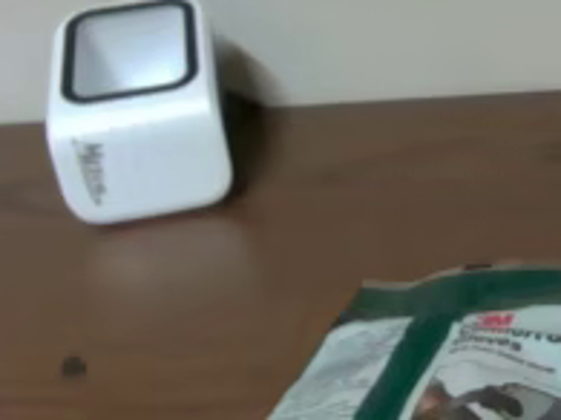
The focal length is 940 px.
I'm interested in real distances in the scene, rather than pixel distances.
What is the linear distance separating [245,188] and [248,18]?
0.418 ft

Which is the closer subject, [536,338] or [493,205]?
[536,338]

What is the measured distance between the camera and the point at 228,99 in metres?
0.652

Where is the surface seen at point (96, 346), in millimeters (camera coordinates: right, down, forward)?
(-78, 61, 444)

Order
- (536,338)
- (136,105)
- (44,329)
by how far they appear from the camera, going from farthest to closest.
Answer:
(136,105) > (44,329) > (536,338)

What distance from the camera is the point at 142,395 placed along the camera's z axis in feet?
1.335

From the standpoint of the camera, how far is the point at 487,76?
59.8cm

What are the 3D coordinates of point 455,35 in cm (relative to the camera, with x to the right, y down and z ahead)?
(11.1, -11.1, 58.9)

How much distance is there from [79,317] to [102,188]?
8.4 centimetres

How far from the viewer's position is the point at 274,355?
1.346ft

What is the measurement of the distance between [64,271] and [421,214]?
18.2cm

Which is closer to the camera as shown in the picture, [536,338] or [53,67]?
[536,338]

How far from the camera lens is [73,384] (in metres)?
0.424

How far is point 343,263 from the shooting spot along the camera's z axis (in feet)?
1.513

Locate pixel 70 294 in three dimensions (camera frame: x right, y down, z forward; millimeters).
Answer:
(-97, 41, 489)

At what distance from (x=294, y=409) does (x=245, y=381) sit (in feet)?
0.170

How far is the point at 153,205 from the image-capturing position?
0.530 metres

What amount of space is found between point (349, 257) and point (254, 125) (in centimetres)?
19.0

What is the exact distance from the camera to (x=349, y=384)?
0.344m

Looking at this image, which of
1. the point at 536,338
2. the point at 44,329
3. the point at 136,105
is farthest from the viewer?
the point at 136,105

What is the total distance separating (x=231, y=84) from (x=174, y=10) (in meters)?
0.089

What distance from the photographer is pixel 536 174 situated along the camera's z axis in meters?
0.501
